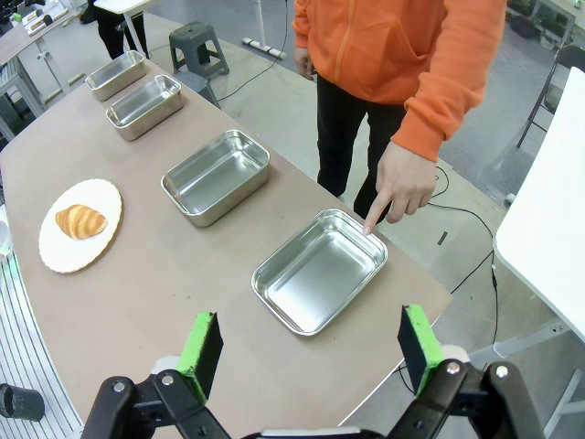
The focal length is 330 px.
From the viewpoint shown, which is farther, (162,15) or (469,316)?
(162,15)

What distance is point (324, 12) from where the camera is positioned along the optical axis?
2.019 feet

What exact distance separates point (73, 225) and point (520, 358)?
171.2cm

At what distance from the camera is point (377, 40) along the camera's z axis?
611mm

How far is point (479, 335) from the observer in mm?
1256

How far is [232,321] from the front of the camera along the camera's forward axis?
48.2 centimetres

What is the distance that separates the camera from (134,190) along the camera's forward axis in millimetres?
625

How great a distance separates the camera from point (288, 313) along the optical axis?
1.598 feet

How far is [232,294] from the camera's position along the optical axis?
50.5 cm

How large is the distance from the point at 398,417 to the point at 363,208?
907mm

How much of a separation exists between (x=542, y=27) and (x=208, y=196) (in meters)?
4.437

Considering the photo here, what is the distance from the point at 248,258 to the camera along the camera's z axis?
0.535m

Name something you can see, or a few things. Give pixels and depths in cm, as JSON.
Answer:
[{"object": "bread", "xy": [81, 221], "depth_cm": 55.3}]

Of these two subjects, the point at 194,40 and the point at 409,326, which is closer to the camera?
the point at 409,326

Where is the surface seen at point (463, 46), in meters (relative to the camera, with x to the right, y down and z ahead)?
(0.254, -0.268, 0.391)

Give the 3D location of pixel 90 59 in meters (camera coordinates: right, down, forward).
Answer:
(-2.022, -1.667, 2.556)

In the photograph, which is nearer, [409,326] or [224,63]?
[409,326]

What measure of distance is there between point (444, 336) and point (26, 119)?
3358 mm
